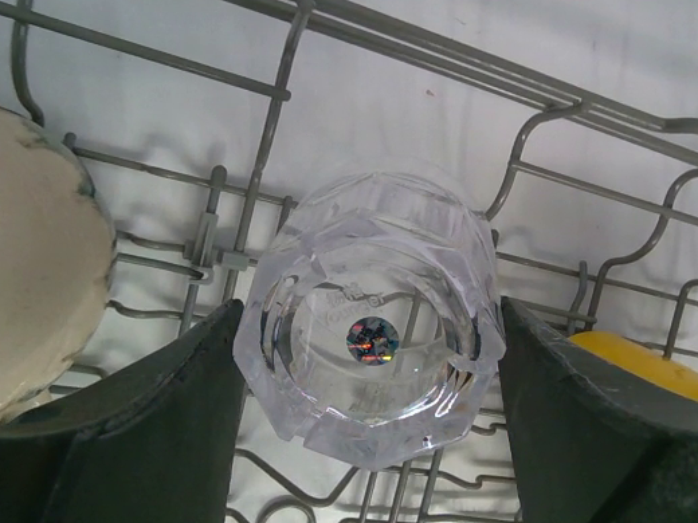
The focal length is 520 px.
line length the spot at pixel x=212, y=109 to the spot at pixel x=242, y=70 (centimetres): 2.1
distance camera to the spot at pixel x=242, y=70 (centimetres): 22.3
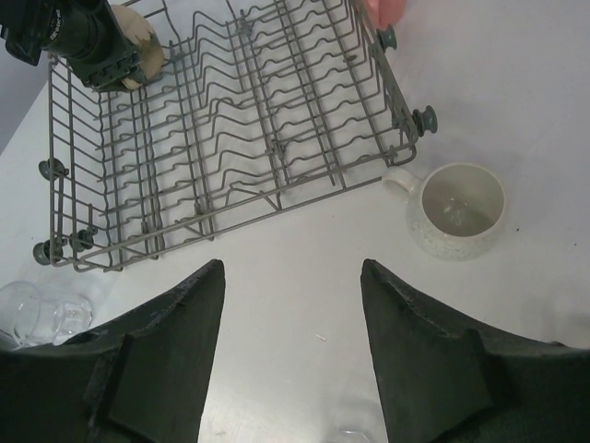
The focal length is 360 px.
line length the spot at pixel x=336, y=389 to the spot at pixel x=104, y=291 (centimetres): 34.1
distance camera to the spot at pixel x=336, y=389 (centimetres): 39.3
